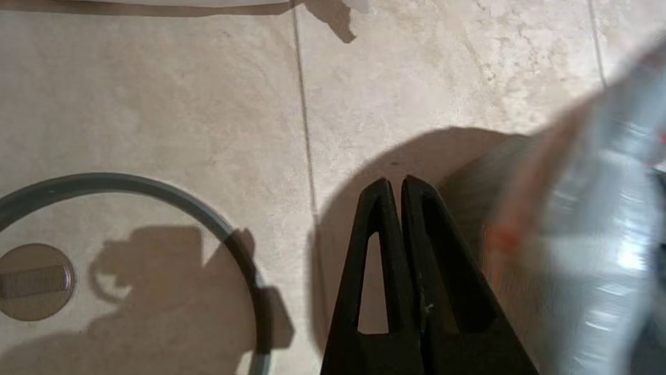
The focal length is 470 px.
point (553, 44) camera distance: 45.8 centimetres
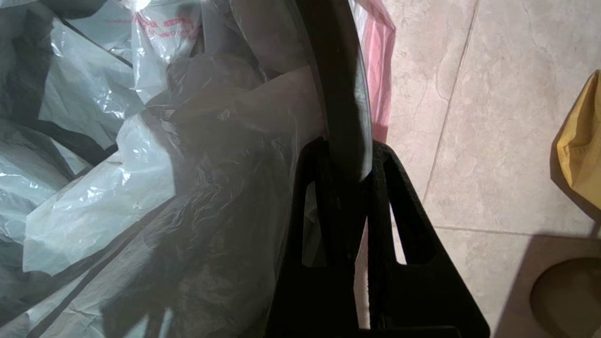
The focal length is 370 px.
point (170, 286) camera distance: 14.6 centimetres
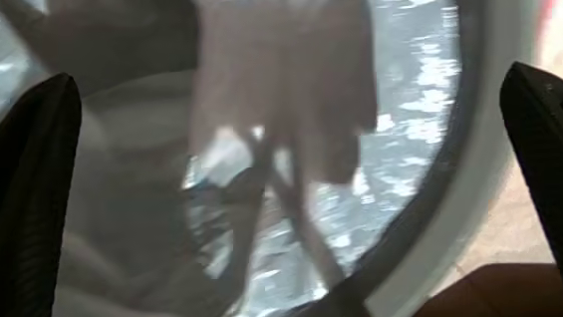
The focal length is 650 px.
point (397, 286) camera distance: 25.0 centimetres
